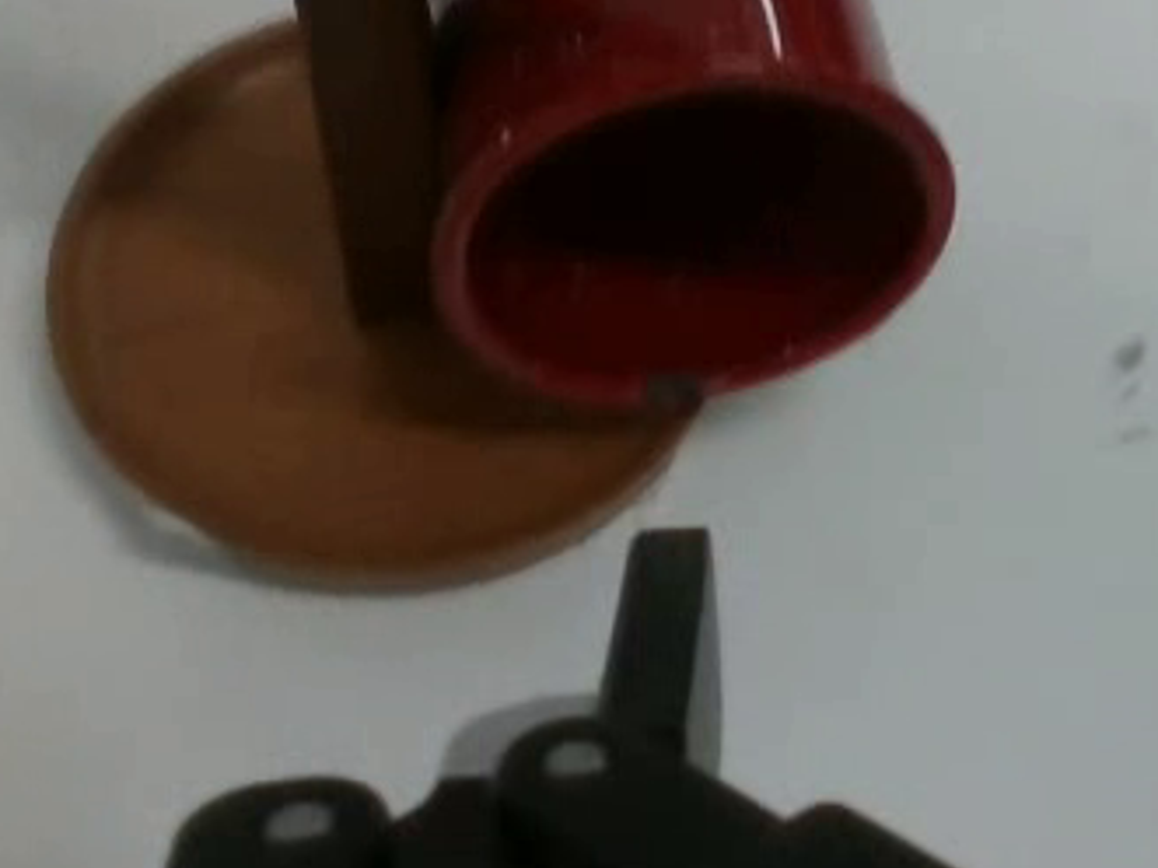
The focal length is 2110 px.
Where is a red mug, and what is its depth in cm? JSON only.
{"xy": [694, 190], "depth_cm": 45.2}
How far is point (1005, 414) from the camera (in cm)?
47.4
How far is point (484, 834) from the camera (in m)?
0.14
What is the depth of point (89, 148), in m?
0.48
